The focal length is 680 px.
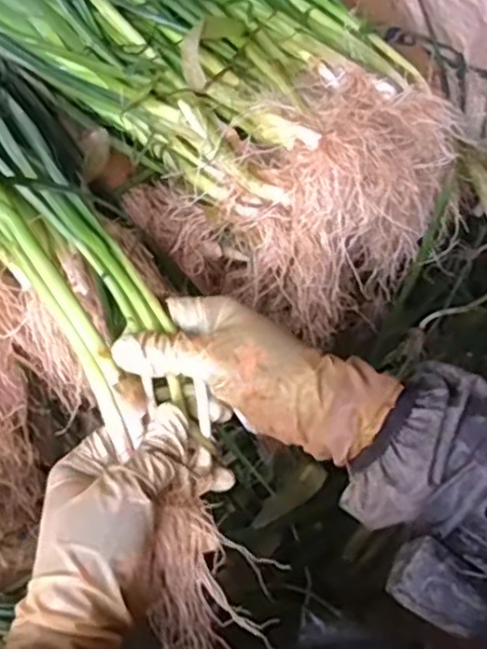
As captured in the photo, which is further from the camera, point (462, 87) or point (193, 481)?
point (462, 87)

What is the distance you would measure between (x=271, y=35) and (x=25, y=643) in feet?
1.633

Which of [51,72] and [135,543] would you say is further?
[51,72]

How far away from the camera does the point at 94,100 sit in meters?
0.536

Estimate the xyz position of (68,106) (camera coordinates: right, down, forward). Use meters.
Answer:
(-0.149, -0.185, 0.551)

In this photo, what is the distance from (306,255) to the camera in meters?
0.485

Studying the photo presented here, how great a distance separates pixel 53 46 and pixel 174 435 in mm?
364

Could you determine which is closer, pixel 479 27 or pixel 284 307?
pixel 284 307

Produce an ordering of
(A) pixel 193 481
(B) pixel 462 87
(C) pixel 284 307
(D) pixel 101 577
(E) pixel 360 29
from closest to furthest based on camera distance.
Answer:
(D) pixel 101 577 → (A) pixel 193 481 → (C) pixel 284 307 → (E) pixel 360 29 → (B) pixel 462 87

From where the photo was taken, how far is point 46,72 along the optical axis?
55.1cm

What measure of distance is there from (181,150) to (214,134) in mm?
34

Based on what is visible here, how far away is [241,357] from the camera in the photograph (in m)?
0.362

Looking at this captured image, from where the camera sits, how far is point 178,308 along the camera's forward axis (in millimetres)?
396

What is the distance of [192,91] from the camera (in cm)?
52.5

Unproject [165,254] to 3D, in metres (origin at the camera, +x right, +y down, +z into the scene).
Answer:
(-0.061, -0.055, 0.519)

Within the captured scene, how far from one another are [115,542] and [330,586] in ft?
1.459

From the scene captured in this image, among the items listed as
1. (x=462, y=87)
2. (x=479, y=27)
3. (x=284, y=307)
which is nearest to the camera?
(x=284, y=307)

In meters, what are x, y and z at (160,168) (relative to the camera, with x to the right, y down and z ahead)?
(-0.066, -0.126, 0.531)

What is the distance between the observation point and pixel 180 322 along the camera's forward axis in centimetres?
39.5

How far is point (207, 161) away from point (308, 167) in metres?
0.080

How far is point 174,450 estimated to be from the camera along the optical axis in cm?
36.7

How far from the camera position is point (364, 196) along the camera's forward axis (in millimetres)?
478

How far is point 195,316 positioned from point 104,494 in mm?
112
